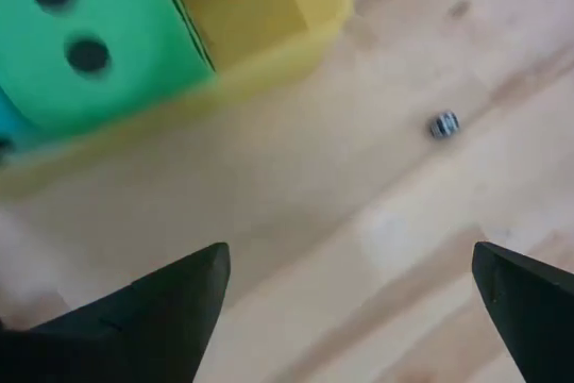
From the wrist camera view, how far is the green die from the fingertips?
About 13.1 centimetres from the green die.
